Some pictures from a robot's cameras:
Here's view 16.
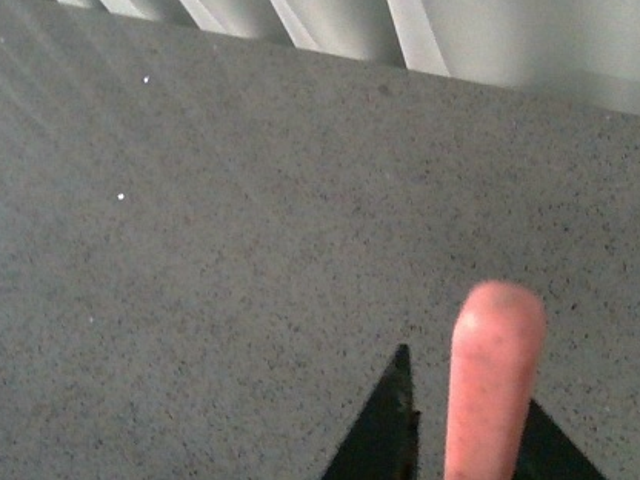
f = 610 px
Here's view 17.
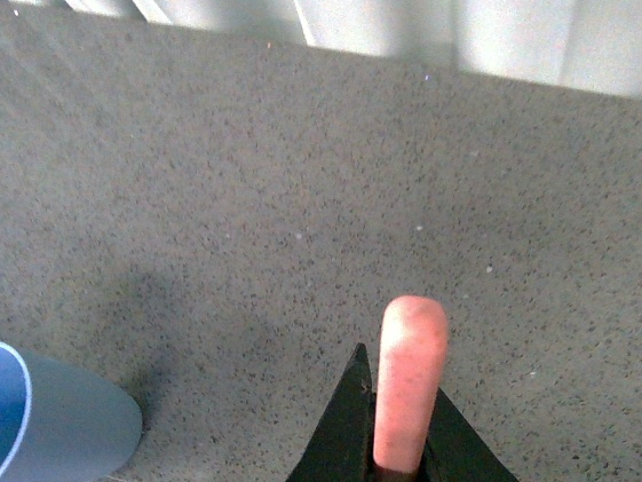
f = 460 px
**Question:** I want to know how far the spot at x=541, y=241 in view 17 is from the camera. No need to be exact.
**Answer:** about 287 millimetres

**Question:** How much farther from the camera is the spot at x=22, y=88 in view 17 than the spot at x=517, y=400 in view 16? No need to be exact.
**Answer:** 458 millimetres

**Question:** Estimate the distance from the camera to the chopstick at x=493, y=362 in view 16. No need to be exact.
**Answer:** about 60 millimetres

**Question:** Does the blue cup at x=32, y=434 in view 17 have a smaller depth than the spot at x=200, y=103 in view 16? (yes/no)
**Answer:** yes

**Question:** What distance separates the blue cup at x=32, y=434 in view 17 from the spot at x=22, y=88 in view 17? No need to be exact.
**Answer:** about 457 millimetres

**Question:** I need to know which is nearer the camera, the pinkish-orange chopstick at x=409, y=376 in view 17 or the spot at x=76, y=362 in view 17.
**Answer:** the pinkish-orange chopstick at x=409, y=376 in view 17

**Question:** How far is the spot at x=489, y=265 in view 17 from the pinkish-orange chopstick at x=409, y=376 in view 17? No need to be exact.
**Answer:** about 249 millimetres

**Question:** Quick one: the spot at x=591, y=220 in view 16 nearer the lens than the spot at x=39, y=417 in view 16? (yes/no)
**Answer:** yes

